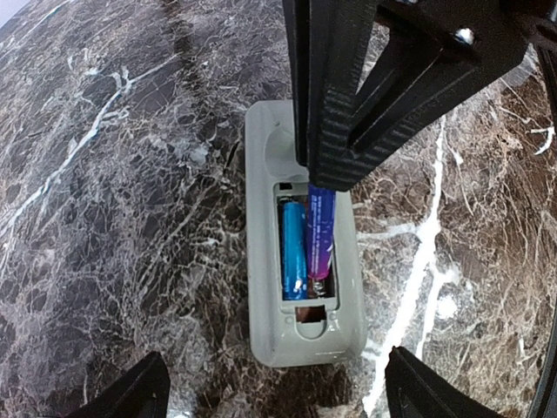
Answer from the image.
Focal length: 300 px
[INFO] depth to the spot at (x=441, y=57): 70 mm
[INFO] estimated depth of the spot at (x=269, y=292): 116 mm
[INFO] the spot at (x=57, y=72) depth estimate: 201 mm
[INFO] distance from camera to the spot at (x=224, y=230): 147 mm
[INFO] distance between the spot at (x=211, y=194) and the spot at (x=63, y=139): 124 mm
